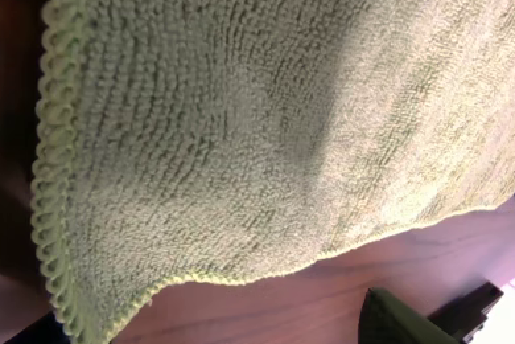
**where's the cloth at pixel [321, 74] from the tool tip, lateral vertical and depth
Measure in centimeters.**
2.2 centimetres right, 4.6 centimetres up, 2.4 centimetres forward

